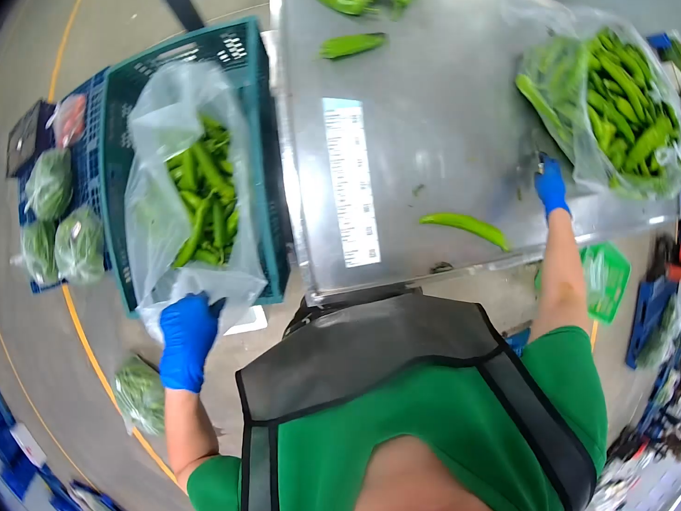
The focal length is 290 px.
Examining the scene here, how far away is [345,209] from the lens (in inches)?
19.86

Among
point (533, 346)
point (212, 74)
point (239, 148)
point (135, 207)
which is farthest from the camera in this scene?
point (135, 207)

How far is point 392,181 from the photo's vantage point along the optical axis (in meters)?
0.506

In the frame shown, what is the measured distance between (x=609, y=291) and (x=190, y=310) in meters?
2.238

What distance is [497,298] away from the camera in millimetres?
1451

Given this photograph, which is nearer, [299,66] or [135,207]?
[299,66]

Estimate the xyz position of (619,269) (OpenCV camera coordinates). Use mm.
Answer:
(1897, 89, 1246)

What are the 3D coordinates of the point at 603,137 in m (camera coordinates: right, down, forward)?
(0.491, -0.233, 0.332)

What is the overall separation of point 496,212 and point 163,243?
2.191ft

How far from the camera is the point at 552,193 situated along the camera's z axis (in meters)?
0.437

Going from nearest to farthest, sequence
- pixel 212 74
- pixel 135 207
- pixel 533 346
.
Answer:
pixel 533 346
pixel 212 74
pixel 135 207

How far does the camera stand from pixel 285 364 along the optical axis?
271mm

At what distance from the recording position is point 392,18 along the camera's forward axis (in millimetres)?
444

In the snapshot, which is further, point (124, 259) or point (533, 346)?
point (124, 259)

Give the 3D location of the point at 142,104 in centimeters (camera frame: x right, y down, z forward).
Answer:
(-29.0, -21.4, 29.4)

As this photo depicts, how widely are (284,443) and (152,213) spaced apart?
21.11 inches

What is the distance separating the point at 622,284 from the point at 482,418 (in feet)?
7.013

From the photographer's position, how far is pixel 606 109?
0.303 meters

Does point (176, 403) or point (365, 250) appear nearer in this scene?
point (176, 403)

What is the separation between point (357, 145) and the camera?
0.487 m

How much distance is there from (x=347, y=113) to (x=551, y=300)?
0.458 meters

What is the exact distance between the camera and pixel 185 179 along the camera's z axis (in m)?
0.581

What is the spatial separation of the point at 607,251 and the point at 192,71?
2.113 m
